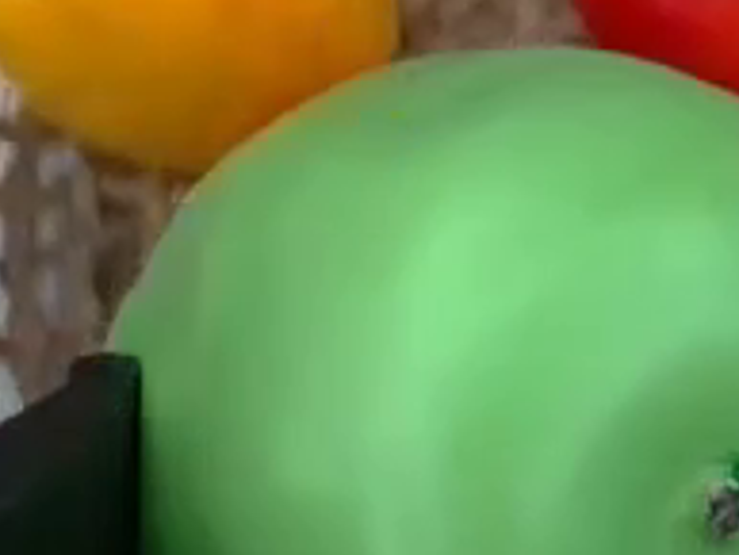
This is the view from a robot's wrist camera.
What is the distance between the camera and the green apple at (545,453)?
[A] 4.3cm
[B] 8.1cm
[B]
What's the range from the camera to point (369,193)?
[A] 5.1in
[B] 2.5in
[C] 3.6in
[C]
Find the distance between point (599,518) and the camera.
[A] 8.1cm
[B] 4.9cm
[A]
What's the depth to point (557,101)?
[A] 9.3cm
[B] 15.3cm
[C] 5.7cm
[A]
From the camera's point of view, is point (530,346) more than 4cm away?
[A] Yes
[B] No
[A]
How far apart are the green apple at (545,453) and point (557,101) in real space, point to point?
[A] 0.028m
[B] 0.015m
[A]
